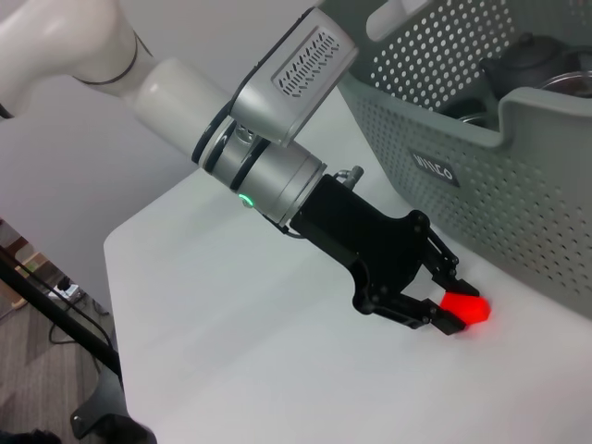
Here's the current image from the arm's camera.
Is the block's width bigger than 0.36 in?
Yes
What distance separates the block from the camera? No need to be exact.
Relative to the camera, the block sits at a depth of 16 in.
